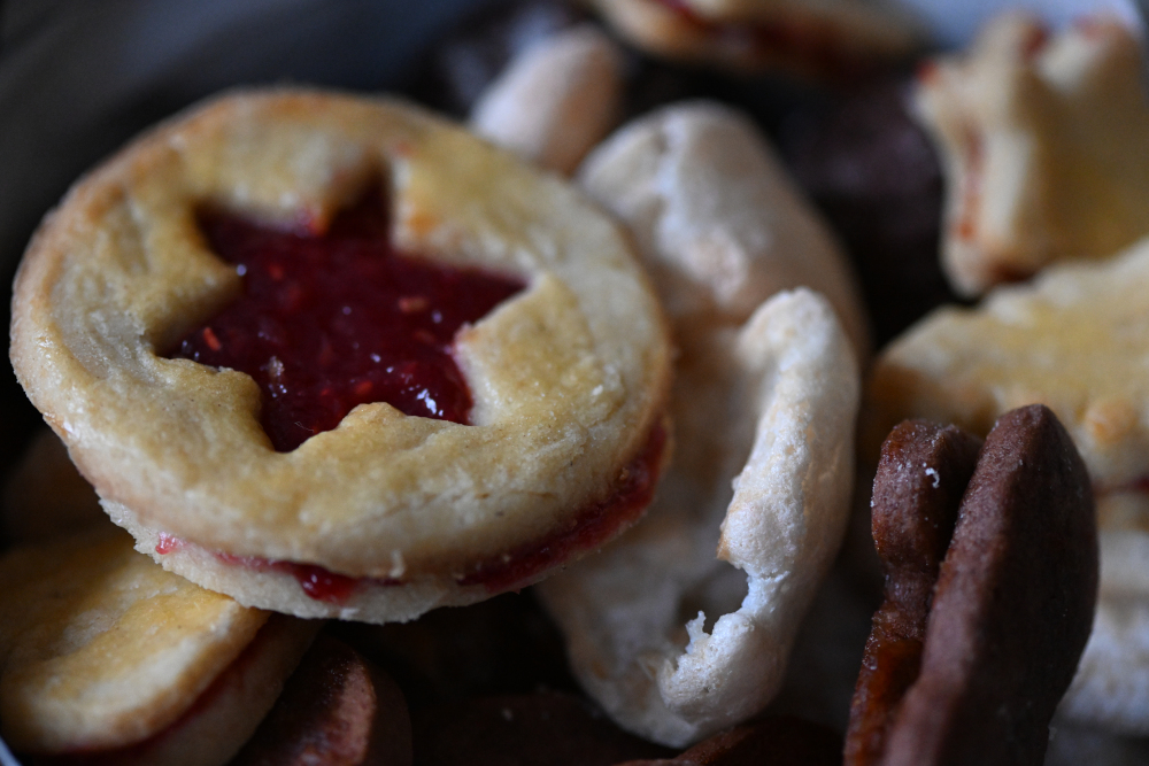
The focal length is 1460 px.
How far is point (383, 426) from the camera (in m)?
0.103
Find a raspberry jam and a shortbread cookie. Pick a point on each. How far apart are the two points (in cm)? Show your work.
Raspberry jam: pixel (340, 322), depth ≈ 11.1 cm
Shortbread cookie: pixel (256, 425), depth ≈ 10.3 cm
Offset across the image ≈ 0.9 cm
Depth offset = 11.1 - 10.3 = 0.8 cm
Straight-line distance = √(offset across the image² + depth offset²) = √(0.9² + 0.8²) = 1.2 cm
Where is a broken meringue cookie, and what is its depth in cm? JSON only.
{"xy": [750, 533], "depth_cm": 10.4}
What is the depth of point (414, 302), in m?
0.115
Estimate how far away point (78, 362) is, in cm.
10.3
